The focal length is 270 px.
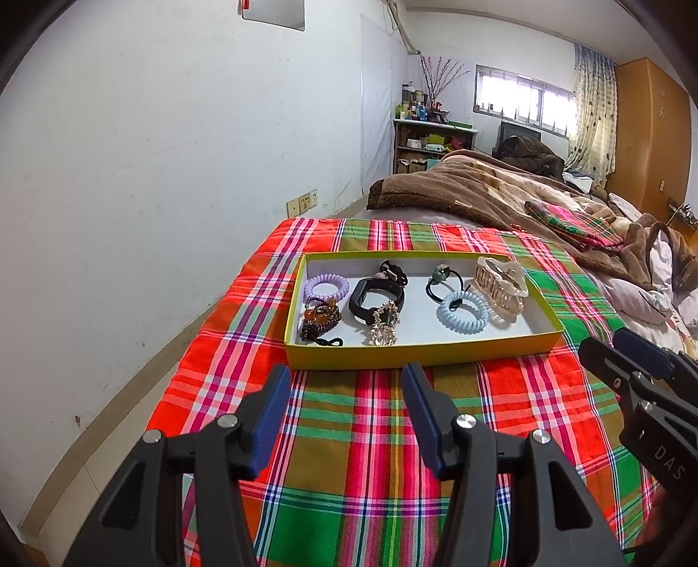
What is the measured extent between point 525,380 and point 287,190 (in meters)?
1.166

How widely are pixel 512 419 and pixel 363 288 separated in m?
0.198

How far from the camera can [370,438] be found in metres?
0.179

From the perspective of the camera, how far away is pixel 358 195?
1.782 meters

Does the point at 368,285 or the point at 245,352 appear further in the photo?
the point at 368,285

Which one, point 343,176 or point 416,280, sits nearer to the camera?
point 416,280

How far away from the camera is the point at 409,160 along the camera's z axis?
7.123 ft

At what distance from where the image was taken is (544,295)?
29.7 cm

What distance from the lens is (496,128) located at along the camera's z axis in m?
1.864

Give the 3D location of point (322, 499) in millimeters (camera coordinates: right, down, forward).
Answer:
(-15, 132, 140)

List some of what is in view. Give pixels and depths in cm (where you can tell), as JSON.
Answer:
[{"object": "blue coil hair tie", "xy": [463, 311]}, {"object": "white wall", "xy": [153, 175], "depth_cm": 55.8}, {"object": "folded plaid cloth", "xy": [572, 225]}, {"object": "black band", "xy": [376, 298]}, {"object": "brown blanket", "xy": [480, 192], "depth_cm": 64.7}, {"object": "shallow yellow box", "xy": [419, 356]}]

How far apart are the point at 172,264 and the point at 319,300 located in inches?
27.10

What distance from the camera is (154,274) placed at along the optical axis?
67.4 cm

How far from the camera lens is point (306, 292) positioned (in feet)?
0.983

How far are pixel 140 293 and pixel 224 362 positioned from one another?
65.8cm

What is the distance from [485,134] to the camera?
1942 millimetres

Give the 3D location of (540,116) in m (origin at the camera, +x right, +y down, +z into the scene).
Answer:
(1.877, -1.756, 1.576)

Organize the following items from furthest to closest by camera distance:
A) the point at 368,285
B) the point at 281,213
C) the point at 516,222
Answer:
the point at 281,213 > the point at 516,222 > the point at 368,285
